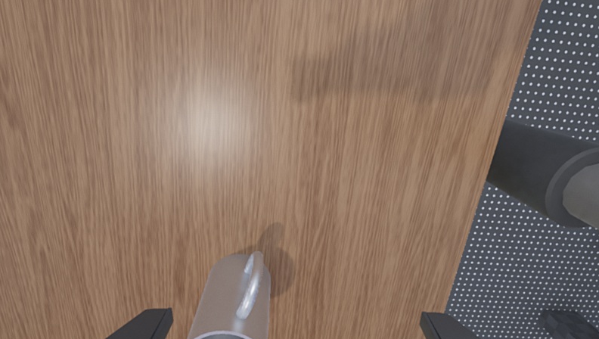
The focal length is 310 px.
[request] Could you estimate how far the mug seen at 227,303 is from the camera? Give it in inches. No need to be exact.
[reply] 11 in
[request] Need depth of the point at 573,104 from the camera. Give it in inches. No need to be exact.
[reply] 42 in
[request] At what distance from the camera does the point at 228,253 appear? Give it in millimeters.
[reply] 342 mm
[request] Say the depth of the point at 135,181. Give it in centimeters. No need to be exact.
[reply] 31 cm
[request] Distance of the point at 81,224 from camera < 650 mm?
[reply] yes
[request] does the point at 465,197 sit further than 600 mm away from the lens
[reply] no
